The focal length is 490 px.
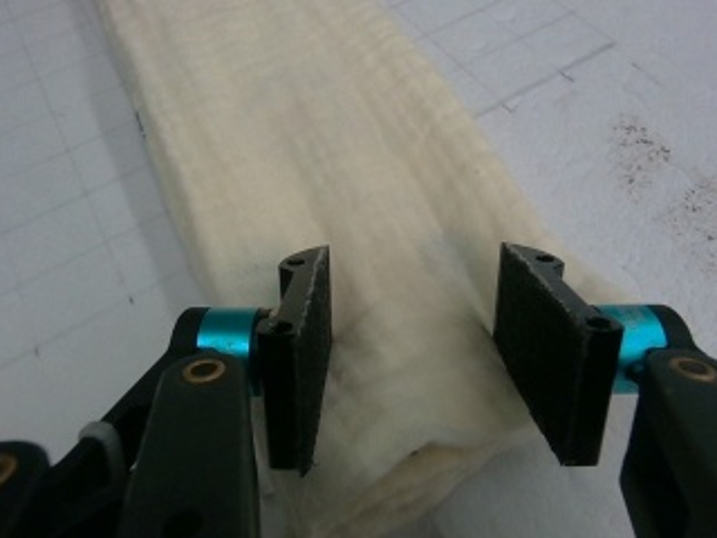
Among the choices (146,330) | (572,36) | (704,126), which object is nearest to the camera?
(146,330)

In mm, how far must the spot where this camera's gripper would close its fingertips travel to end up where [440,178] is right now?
33

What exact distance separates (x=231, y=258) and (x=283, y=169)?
3.7 centimetres

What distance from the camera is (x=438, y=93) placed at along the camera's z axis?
0.147 m

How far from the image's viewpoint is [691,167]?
13.2 centimetres

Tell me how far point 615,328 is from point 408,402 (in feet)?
0.134

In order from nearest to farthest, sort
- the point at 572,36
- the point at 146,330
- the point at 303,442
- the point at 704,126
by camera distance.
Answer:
the point at 303,442 < the point at 146,330 < the point at 704,126 < the point at 572,36

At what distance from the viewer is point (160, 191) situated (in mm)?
138

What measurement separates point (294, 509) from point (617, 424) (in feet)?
0.205

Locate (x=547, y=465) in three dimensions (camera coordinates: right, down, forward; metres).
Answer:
(0.038, 0.040, 0.098)

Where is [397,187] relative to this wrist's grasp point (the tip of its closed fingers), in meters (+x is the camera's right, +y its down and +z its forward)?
(0.000, -0.027, 0.011)

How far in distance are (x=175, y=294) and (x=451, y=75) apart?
10.7 cm

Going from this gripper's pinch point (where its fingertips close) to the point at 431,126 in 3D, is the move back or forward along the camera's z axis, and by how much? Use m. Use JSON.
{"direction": "forward", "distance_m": 0.026}

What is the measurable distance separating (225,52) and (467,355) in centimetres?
13.0

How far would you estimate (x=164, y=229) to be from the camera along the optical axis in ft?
0.432

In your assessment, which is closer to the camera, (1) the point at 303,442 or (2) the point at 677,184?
(1) the point at 303,442

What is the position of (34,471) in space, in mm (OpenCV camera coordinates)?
(-33, 21, 50)

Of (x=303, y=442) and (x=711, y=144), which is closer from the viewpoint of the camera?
(x=303, y=442)

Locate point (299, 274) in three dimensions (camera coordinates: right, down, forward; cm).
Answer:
(-1.0, 0.1, 8.4)

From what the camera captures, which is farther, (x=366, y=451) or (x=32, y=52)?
(x=32, y=52)

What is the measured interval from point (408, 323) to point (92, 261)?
0.086m

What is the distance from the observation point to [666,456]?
2.17 inches

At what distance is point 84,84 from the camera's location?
0.162 metres

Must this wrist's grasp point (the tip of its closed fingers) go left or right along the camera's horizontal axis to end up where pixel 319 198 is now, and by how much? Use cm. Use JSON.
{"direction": "left", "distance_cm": 2.1}

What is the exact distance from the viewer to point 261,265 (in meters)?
0.109

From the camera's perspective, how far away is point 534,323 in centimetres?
7.9

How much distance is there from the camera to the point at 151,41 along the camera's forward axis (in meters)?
0.167
